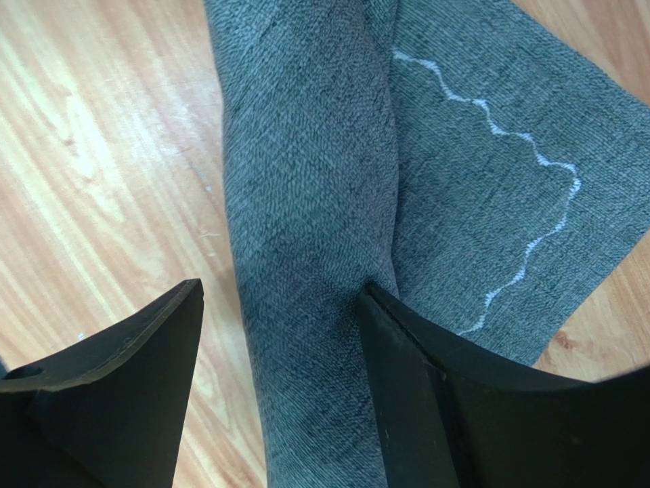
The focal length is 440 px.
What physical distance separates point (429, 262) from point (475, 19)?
0.084 metres

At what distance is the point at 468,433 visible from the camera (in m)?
0.065

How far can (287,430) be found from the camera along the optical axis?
0.452ft

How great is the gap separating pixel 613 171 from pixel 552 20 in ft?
0.181

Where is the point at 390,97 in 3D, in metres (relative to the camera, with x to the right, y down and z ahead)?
(0.021, -0.047, 0.143)

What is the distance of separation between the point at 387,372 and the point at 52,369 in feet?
0.249

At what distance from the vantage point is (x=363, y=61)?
13.0cm

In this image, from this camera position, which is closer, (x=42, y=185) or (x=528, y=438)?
(x=528, y=438)

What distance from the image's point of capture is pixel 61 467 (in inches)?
2.29

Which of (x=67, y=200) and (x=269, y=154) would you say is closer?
(x=269, y=154)

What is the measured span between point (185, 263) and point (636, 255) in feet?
0.546

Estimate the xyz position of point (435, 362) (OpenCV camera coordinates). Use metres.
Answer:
(0.020, 0.022, 0.083)

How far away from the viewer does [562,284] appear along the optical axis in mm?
169

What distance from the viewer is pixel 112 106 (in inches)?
6.07

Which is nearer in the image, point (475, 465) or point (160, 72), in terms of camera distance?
point (475, 465)

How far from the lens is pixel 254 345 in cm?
13.8

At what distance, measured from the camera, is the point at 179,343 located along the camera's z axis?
0.116 meters

